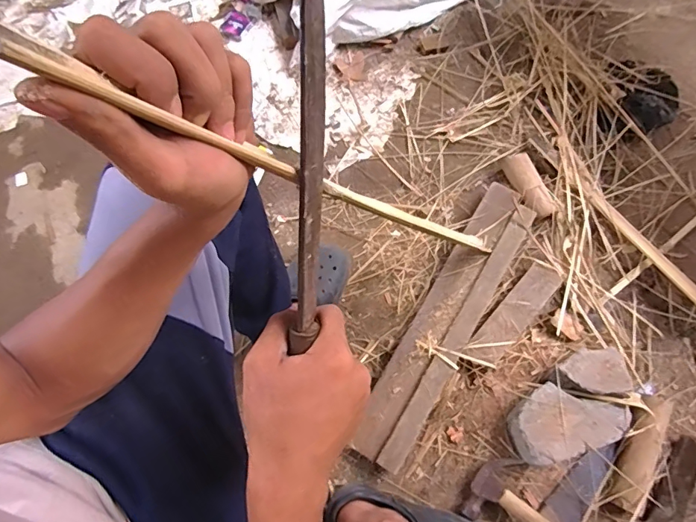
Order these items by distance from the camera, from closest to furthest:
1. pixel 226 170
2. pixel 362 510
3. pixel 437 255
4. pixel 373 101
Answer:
pixel 226 170
pixel 362 510
pixel 437 255
pixel 373 101

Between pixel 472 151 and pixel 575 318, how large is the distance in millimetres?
386

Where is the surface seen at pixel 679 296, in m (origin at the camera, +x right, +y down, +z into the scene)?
(0.618, 0.066, 0.845)

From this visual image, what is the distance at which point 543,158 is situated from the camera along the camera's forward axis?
3.018 ft

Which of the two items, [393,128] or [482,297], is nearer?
[482,297]

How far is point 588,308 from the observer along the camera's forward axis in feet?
2.734

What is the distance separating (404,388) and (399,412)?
0.132 ft

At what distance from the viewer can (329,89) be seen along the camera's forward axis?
1.009 meters

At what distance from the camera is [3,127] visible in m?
1.006

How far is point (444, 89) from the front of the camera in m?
0.992

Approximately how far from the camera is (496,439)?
0.785 meters

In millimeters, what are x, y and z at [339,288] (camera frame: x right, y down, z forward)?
(-15, 52, 839)

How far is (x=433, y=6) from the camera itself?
39.98 inches

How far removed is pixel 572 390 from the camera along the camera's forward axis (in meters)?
0.771

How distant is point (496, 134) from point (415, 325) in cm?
44.4

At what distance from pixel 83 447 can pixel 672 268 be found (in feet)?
3.131

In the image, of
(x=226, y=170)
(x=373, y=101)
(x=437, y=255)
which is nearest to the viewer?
(x=226, y=170)

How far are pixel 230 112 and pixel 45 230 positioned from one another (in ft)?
3.048

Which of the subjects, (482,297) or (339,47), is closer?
(482,297)

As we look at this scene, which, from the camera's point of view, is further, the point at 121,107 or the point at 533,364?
the point at 533,364

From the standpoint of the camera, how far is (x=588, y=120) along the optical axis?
918mm

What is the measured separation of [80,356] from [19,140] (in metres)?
0.928

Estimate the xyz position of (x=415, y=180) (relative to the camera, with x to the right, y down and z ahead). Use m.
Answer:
(0.141, -0.170, 0.946)
